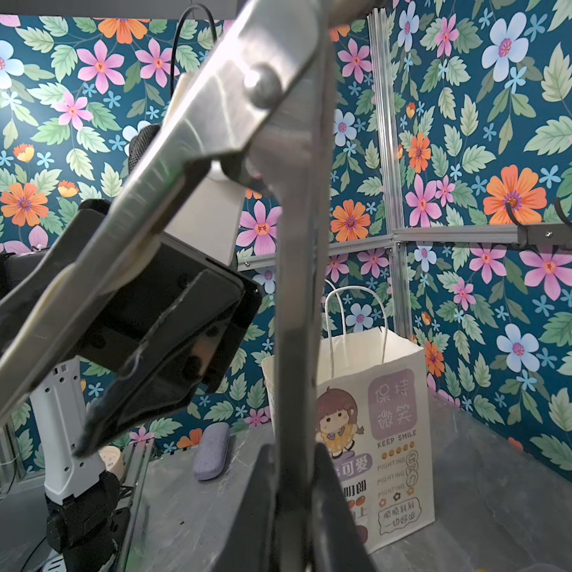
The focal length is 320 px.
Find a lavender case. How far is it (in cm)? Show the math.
Location: (211, 451)
Edges: (204, 481), (221, 422)
Size in pixels = sqrt((221 - 204)**2 + (481 - 422)**2) = 61 px
True size ~ 12.8 cm
Distance from the camera = focal length * true size / size in pixels = 320 * 12.8 / 61 = 67.1 cm
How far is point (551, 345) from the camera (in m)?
0.56
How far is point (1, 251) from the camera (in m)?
0.68
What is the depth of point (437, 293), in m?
0.80
